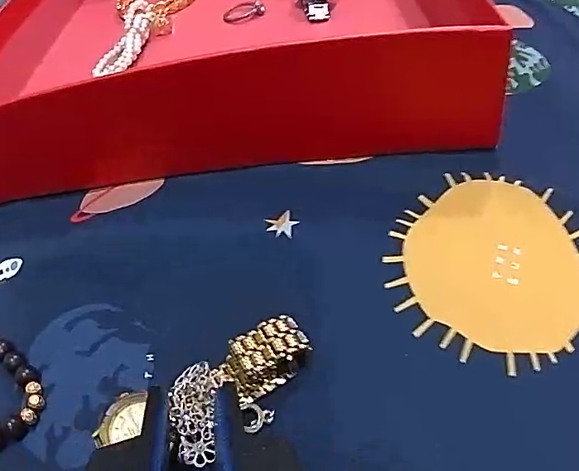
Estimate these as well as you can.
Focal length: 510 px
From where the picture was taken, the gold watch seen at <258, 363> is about 129 mm away.
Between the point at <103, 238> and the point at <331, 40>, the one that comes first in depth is the point at <331, 40>.
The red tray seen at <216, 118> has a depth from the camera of 169 mm.
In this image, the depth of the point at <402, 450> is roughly 118 mm.
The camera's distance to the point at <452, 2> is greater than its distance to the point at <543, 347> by 71 mm.
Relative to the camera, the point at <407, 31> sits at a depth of 144 mm.
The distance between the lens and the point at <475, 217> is 160 mm.
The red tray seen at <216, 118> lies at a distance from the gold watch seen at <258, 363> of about 84 mm.
